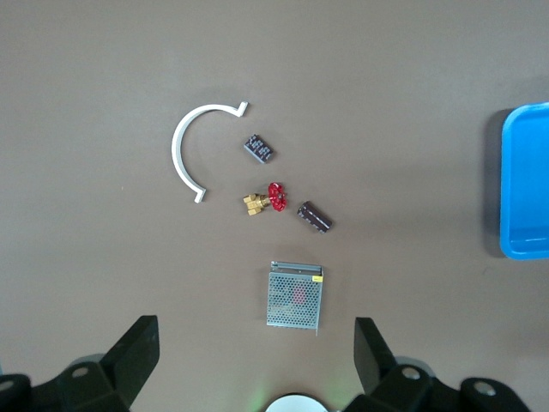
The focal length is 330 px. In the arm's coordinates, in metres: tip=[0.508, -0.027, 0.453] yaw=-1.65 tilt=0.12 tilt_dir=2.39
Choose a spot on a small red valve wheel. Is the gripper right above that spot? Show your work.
Small red valve wheel: pixel (277, 196)
Spot straight below the gripper: (290, 197)
Offset right in the image ≈ -0.020 m
Offset up in the image ≈ 0.008 m
Image right, in the arm's axes = (cos(yaw), sin(yaw)) = (cos(-1.65), sin(-1.65)) = (-0.079, -0.997)
Image up, in the arm's axes = (-sin(yaw), cos(yaw)) = (0.997, -0.079)
Move = offset right · image right + offset up · image up = -0.020 · (-0.079, -0.997) + 0.008 · (0.997, -0.079) = (0.010, 0.019) m
Target = tip + move = (0.508, -0.027) + (0.010, 0.019) = (0.518, -0.008) m
Length of the move = √(0.010² + 0.019²) = 0.021 m
Lined up (within 0.02 m)? 0.021 ≥ 0.02, so no
